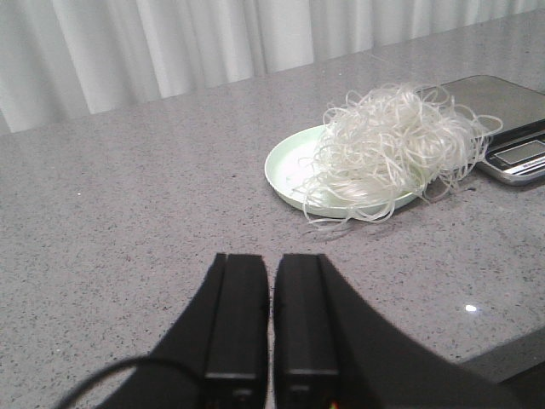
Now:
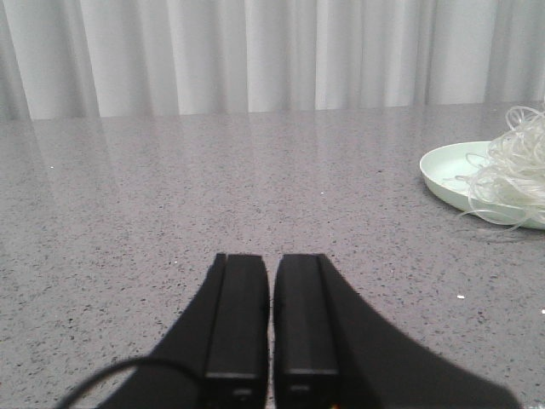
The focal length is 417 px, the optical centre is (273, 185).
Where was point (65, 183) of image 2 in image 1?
out of view
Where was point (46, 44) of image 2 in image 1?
out of view
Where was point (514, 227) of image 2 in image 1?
[343, 221]
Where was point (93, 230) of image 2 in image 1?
out of view
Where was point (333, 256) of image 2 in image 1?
hidden
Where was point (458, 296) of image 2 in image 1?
hidden
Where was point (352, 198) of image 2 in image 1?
[213, 219]
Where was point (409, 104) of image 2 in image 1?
[250, 76]
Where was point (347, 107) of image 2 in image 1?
[193, 89]
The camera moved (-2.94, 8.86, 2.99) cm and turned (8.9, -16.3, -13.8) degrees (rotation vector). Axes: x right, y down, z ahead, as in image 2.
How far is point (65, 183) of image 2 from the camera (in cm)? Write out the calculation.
Same point in image 1: out of view, so can't triangulate
Depth by eye ≈ 47.5 cm
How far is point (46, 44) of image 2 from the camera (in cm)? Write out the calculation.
Same point in image 1: out of view, so can't triangulate
Depth by eye ≈ 74.7 cm
